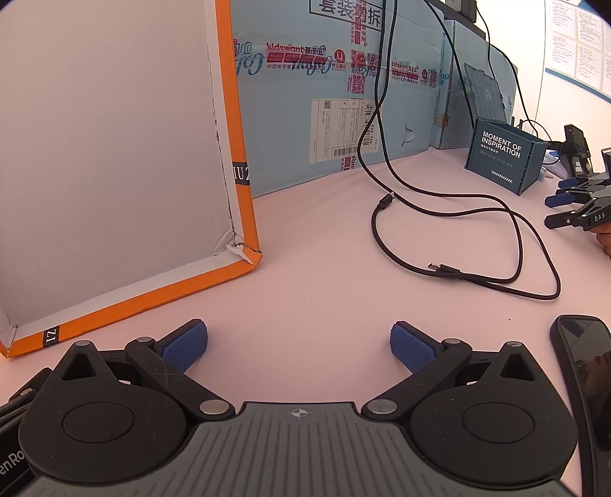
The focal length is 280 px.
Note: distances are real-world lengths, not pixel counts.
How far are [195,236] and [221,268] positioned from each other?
0.030m

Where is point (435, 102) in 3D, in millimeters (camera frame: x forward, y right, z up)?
(408, 244, 270)

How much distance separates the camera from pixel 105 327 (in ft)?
0.494

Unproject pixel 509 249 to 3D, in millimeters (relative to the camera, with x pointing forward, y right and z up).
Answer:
(234, 218, 7)

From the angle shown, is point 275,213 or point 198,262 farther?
point 275,213

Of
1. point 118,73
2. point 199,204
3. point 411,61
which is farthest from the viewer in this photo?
point 411,61

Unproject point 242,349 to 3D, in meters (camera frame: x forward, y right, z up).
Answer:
(0.148, -0.030, -0.051)

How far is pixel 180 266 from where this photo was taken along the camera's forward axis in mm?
198

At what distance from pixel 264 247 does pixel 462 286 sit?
0.516 feet

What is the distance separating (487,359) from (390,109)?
36.7 centimetres

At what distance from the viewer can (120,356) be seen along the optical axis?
0.254ft

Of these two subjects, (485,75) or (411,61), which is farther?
(485,75)

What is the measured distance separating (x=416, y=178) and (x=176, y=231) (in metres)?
0.313

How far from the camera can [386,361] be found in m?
0.143

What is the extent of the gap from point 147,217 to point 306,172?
7.59 inches

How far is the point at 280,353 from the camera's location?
0.484ft

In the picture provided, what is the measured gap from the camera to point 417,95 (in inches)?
14.53

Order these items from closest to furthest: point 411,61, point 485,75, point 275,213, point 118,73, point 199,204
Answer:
point 118,73 < point 199,204 < point 275,213 < point 411,61 < point 485,75

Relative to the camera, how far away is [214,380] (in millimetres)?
131

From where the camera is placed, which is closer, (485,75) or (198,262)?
(198,262)

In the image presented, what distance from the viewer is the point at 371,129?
0.343 metres

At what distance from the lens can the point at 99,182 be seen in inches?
5.62

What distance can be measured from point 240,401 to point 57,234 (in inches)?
6.09
